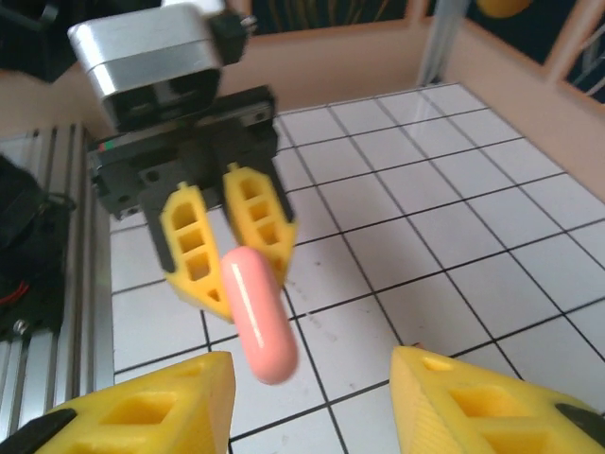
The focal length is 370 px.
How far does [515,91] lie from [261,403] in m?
0.661

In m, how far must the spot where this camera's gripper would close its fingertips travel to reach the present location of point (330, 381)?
0.315

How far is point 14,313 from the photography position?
0.411m

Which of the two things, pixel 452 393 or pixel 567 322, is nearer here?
pixel 452 393

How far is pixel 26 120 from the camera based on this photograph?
633mm

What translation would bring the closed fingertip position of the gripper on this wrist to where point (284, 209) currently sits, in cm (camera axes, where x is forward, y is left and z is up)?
(8.7, 1.1, 4.5)

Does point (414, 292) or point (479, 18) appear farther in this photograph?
point (479, 18)

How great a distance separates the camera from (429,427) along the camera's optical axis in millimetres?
65

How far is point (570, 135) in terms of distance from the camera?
58.3 cm

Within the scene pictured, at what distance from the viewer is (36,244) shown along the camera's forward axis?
0.427m

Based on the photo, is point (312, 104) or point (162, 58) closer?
point (162, 58)

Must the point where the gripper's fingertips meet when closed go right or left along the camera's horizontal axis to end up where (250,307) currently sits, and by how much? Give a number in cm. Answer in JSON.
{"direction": "left", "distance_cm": 2.2}

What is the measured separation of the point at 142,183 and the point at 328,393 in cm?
28.8

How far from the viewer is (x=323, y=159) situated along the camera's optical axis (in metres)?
0.613

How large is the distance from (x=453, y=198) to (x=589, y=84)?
0.253 meters

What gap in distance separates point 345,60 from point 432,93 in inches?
7.44

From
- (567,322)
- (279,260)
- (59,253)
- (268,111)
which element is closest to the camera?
(279,260)

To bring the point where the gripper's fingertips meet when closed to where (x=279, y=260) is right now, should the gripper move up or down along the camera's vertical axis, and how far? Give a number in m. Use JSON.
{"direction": "up", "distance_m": 0.020}

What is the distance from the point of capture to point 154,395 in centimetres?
7.0

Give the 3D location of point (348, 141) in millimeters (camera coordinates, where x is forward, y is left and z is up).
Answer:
(645, -80, 155)

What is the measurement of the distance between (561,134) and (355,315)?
468 millimetres

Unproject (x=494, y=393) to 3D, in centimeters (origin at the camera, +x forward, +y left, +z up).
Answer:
(6.9, -3.6, -3.0)

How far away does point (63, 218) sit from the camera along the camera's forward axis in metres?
0.507

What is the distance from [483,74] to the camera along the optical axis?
2.359 feet

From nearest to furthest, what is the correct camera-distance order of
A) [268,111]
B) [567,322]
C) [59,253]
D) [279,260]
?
[279,260] < [268,111] < [567,322] < [59,253]

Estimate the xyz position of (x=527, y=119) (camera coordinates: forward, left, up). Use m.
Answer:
(0.652, -0.396, 0.196)

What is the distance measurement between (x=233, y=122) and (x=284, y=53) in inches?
23.00
